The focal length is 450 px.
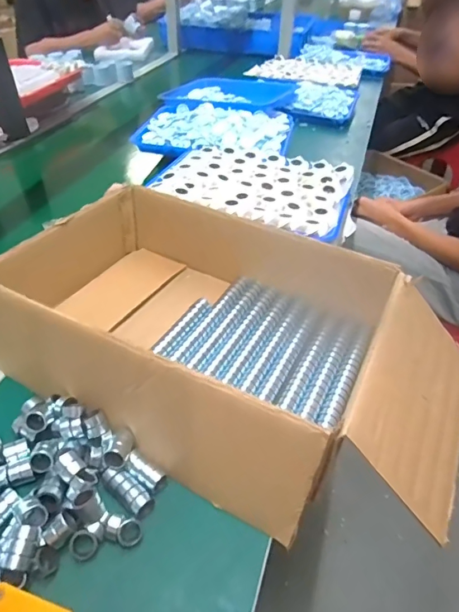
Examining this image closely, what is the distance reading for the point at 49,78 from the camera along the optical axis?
1247 mm

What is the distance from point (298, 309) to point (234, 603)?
0.35m

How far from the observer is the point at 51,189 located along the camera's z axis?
4.001 feet

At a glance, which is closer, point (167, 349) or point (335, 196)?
point (167, 349)

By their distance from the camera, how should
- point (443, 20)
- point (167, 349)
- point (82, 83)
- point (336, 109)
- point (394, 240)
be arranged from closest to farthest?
point (167, 349)
point (443, 20)
point (394, 240)
point (336, 109)
point (82, 83)

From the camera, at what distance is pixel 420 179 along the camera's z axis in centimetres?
176.1

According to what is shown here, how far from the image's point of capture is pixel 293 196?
742 mm

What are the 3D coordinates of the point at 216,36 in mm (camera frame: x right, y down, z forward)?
(-56, -1149, 1904)

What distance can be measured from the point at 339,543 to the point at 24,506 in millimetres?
936

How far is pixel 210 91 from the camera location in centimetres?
130.8

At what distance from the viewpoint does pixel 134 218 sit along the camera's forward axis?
68.7 cm

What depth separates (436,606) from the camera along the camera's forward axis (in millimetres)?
1029

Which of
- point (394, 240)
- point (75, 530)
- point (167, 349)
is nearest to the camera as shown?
point (75, 530)

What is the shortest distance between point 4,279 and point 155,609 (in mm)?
373

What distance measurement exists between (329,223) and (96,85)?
1.11 meters

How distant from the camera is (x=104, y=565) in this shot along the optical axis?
385 millimetres

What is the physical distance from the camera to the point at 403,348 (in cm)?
45.6

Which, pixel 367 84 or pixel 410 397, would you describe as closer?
pixel 410 397

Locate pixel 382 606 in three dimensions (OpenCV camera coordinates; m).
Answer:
(0.351, 0.690, 1.028)

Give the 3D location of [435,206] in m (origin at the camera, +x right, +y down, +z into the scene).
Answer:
(0.536, -0.258, 1.165)

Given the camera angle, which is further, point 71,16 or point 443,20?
point 71,16

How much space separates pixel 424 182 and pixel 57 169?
134.6 centimetres

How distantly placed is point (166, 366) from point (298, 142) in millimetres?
978
